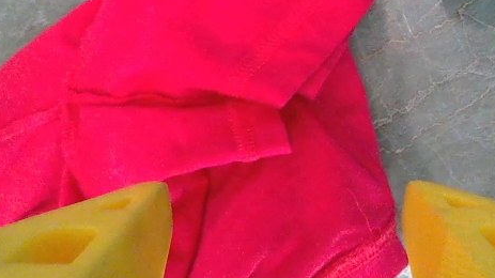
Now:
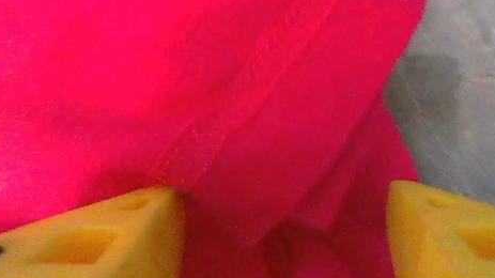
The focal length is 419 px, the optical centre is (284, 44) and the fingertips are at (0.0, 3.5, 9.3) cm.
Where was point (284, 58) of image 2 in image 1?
[295, 24]
